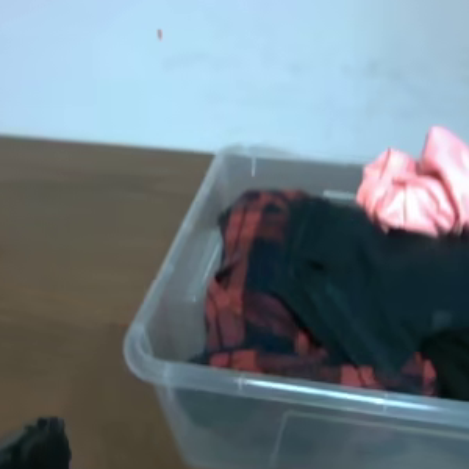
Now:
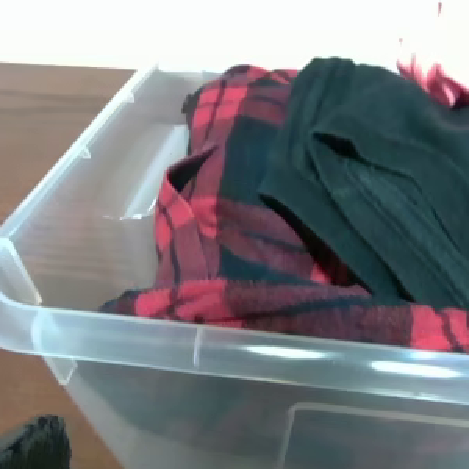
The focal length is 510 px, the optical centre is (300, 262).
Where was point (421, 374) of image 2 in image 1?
[346, 398]
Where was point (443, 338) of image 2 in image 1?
[357, 381]
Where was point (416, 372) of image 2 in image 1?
[344, 397]
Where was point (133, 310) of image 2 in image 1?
[210, 363]
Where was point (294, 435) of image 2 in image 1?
[285, 430]
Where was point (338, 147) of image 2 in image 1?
[315, 266]
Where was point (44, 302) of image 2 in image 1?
[155, 353]
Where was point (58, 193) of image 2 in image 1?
[159, 294]
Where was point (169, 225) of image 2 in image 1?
[215, 307]
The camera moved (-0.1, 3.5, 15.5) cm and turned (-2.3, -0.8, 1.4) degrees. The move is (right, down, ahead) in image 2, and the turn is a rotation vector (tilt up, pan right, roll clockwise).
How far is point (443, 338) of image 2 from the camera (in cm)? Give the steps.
In image 1: (357, 381)
Lens distortion: small
Corrected for the turn = (357, 381) rotated by (2.3, 0.8, -1.4) degrees = (366, 358)
Shift in x = 366 - 443 = -77 px
Pixels from centre = 366 - 300 = 66 px
Depth = (focal length × move right - pixels from centre × move ahead) / shift = (510 × (-0.1) - 66 × 15.5) / (-77) = (-51 - 1023) / (-77) = -1074 / (-77) = 13.9 cm
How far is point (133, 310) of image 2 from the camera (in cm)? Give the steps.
In image 1: (210, 363)
Lens distortion: small
Corrected for the turn = (210, 363) rotated by (2.3, 0.8, -1.4) degrees = (220, 344)
Shift in x = 220 - 133 = 87 px
Pixels from centre = 220 - 300 = -80 px
Depth = (focal length × move right - pixels from centre × move ahead) / shift = (510 × (-0.1) - (-80) × 15.5) / 87 = (-51 - (-1240)) / 87 = 1189 / 87 = 13.7 cm
